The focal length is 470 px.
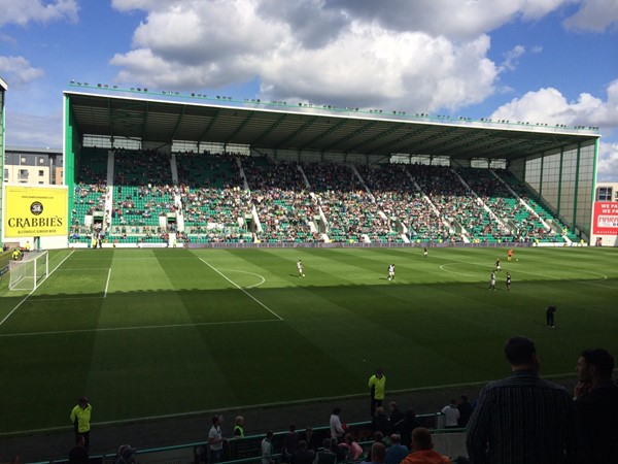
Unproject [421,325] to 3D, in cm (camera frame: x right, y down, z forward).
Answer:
(530, 438, 2214)

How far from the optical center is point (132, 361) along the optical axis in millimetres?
16828

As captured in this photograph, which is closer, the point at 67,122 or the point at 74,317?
the point at 74,317

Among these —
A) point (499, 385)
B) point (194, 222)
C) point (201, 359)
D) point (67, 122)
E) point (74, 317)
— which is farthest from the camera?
point (194, 222)

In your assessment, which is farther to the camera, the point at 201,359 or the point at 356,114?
the point at 356,114

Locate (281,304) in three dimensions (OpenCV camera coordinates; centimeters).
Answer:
(-152, 404, 2622)

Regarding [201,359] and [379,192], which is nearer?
[201,359]

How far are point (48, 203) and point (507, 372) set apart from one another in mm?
34979

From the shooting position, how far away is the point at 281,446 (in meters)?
10.2

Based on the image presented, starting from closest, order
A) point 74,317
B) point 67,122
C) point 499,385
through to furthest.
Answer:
point 499,385 → point 74,317 → point 67,122

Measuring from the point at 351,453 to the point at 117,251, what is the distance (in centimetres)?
4842

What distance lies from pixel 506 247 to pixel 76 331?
58223mm

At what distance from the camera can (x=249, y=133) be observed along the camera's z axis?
226 ft

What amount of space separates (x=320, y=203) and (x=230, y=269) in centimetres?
3427

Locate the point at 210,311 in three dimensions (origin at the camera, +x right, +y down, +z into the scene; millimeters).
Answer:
(-5032, 4084, 24109)

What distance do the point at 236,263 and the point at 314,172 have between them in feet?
125

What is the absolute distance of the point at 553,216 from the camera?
7762 centimetres

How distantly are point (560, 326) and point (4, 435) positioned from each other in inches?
878

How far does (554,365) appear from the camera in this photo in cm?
1717

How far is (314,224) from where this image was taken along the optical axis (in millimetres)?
67250

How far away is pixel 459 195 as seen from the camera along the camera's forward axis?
79938 millimetres

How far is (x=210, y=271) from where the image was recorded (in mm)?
38031

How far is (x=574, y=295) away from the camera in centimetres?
3019
